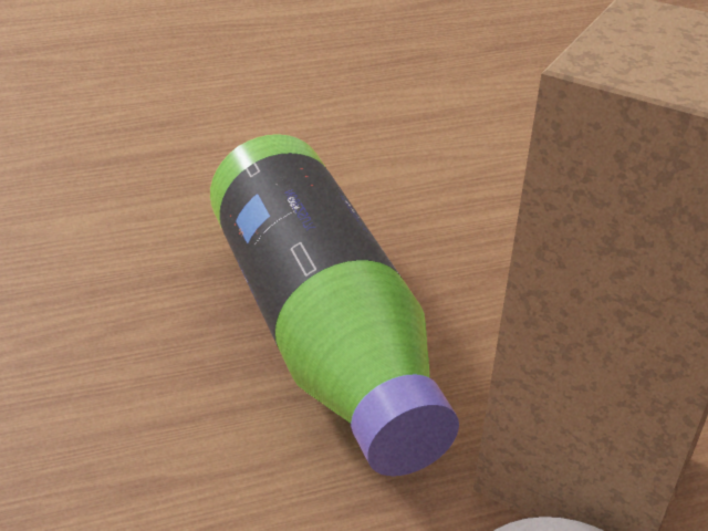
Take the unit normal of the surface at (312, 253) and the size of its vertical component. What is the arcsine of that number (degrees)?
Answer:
72 degrees
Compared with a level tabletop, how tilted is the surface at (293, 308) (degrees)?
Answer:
53 degrees
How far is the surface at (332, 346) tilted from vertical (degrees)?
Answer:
42 degrees
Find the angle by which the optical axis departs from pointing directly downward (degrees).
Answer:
51 degrees
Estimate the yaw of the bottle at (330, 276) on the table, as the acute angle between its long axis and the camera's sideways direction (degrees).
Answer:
68 degrees
